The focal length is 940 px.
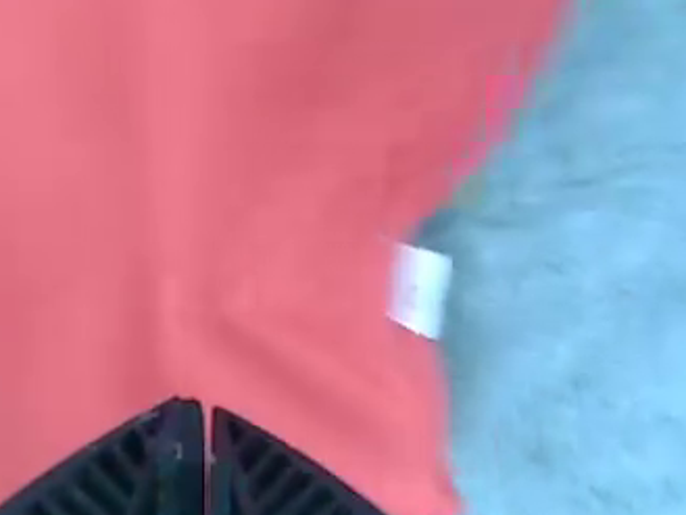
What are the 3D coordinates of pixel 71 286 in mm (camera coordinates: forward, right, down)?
(191, -56, 6)

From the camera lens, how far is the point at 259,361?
198mm

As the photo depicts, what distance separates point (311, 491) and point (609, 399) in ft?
0.52

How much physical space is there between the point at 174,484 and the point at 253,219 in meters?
0.09

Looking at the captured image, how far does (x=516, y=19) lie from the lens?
0.729ft

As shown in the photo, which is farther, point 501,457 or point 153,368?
point 501,457

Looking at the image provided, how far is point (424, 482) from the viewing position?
0.20 m

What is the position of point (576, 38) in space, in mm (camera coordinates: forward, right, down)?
(227, 53, -50)

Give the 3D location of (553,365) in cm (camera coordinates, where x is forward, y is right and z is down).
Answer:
(24.8, 5.3, 2.8)

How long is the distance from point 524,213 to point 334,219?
0.05m

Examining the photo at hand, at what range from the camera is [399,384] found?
20.3 cm

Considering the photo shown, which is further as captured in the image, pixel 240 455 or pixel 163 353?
pixel 163 353

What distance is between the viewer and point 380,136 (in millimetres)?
219

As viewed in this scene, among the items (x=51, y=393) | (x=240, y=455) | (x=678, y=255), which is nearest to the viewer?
(x=240, y=455)

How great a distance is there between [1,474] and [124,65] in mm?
90

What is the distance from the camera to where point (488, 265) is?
0.24 m

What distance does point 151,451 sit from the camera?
11.7 cm

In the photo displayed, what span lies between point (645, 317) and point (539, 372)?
0.098ft

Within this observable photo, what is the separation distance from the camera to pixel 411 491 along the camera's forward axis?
20.3cm

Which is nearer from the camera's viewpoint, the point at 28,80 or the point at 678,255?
the point at 28,80

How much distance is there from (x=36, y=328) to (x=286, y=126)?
7.0 cm

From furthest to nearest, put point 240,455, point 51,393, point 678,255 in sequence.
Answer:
point 678,255 → point 51,393 → point 240,455

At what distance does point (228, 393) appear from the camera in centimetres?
19.7
